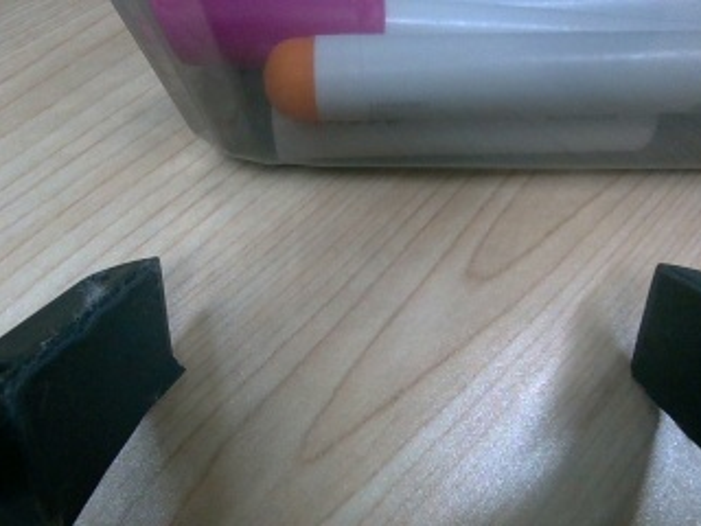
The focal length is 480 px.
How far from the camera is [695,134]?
0.328 feet

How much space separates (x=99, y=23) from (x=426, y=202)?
0.356 feet

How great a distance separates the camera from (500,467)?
0.088m

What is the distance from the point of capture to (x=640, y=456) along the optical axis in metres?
0.089

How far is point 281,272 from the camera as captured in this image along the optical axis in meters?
0.105

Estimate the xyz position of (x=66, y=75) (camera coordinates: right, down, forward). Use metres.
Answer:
(-0.077, -0.051, 0.129)

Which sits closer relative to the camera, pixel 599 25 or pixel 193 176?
pixel 599 25

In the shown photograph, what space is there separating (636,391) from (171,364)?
0.302ft

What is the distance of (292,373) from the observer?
0.096 metres

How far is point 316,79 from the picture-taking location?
0.089 meters

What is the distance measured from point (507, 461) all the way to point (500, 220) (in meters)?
0.053

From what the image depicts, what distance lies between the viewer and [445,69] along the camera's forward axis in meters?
0.087

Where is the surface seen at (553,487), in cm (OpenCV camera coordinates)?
(3.7, 4.2, 8.7)

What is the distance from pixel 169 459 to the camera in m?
0.090

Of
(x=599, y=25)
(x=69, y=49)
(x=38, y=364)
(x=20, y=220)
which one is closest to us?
(x=38, y=364)

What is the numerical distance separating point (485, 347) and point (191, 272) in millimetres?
65

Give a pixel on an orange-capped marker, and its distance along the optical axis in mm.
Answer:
[504, 75], 88 mm

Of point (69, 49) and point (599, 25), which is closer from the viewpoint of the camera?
point (599, 25)
